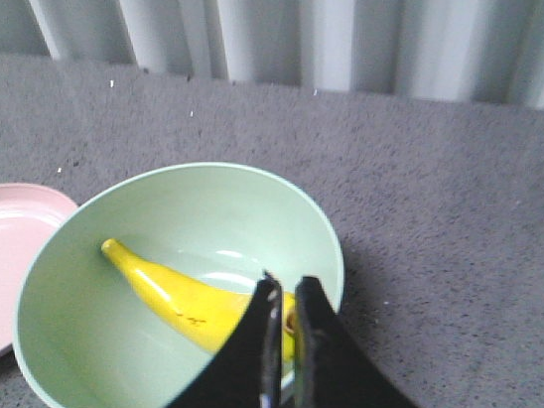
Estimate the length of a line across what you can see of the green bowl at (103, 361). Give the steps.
Physical size ≈ 19.3 cm
Edge pixels: (19, 366), (309, 198)
Size in the image = √((309 - 19)² + (366 - 198)²) = 335 px
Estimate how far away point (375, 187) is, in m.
0.48
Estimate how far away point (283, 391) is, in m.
0.24
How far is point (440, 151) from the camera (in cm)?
51.3
